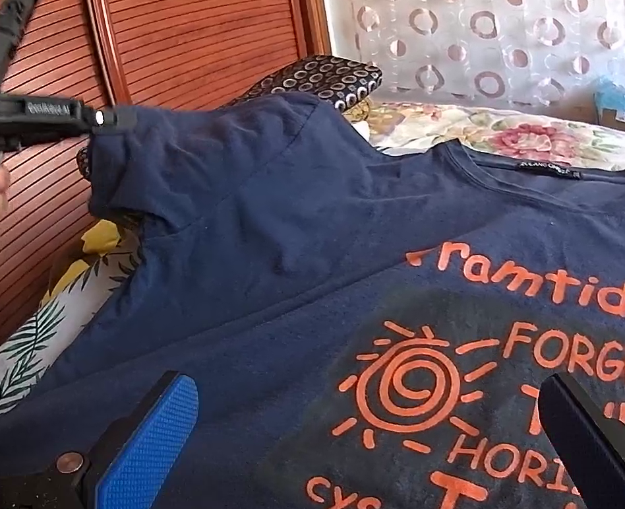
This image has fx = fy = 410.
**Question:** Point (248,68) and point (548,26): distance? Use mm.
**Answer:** They're about 1414 mm apart.

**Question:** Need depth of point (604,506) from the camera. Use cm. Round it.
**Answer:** Its depth is about 6 cm.

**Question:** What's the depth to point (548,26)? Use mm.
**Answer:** About 1516 mm.

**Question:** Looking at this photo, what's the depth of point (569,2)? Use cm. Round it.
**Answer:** Close to 139 cm.

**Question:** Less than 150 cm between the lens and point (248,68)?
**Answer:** yes

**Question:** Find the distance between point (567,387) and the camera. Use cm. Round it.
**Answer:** Its depth is about 9 cm.

